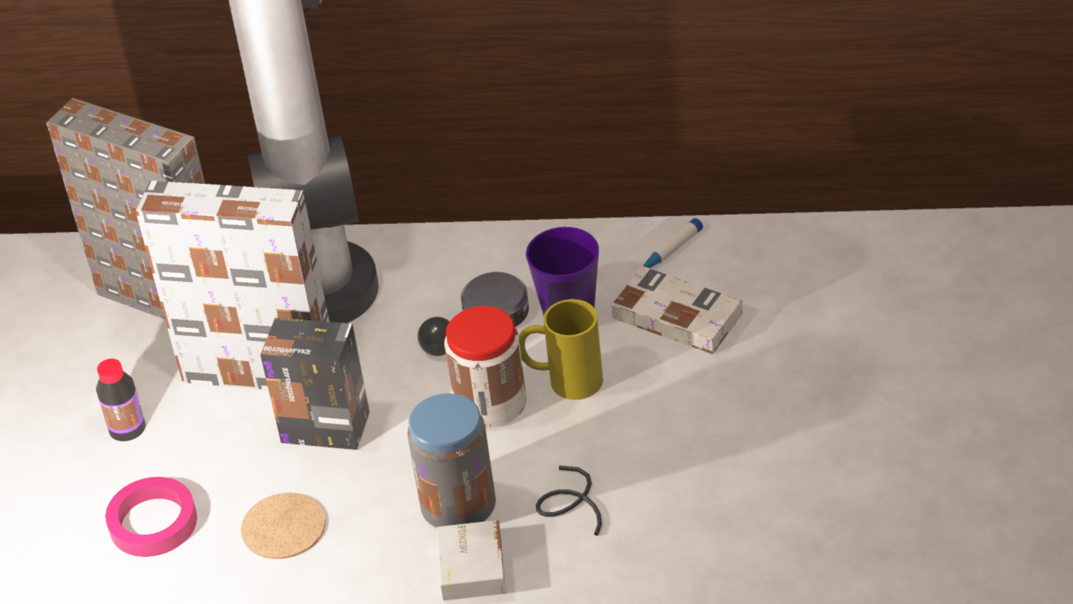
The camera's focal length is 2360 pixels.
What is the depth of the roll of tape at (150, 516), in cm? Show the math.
Real size: about 10.4 cm
Edges: (108, 531), (193, 502)
Size in pixels = sqrt((193 - 108)^2 + (531 - 502)^2) = 90 px
Distance from the camera = focal length * real size / size in pixels = 2360 * 10.4 / 90 = 272.7 cm
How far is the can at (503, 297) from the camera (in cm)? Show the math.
Real size: about 8.7 cm
Edges: (465, 286), (528, 305)
Size in pixels = sqrt((528 - 465)^2 + (305 - 286)^2) = 66 px
Distance from the camera = focal length * real size / size in pixels = 2360 * 8.7 / 66 = 311.1 cm
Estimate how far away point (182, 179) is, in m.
2.864
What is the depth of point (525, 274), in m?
3.065
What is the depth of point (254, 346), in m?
2.898
